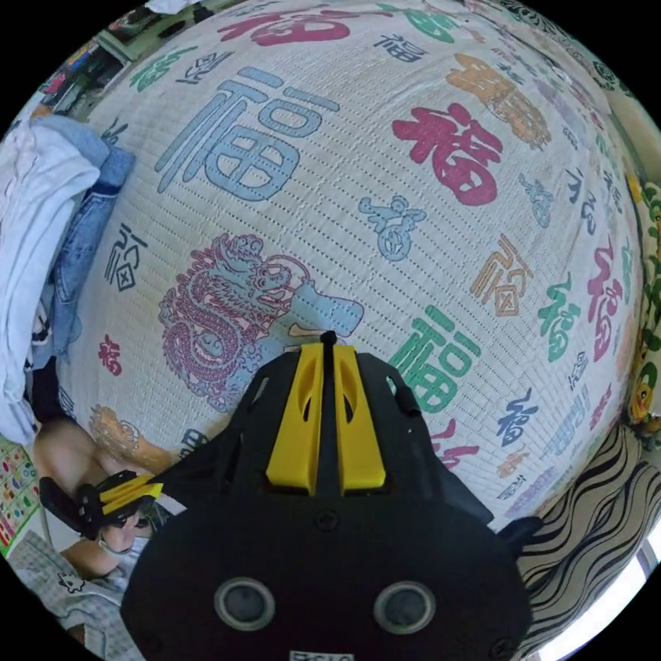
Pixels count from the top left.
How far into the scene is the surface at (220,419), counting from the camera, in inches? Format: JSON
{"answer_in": 7.1}
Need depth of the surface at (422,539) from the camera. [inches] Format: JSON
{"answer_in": 1.3}
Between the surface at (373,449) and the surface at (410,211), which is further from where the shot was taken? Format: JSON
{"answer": "surface at (410,211)"}
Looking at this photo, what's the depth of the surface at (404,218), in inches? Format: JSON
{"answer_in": 6.0}
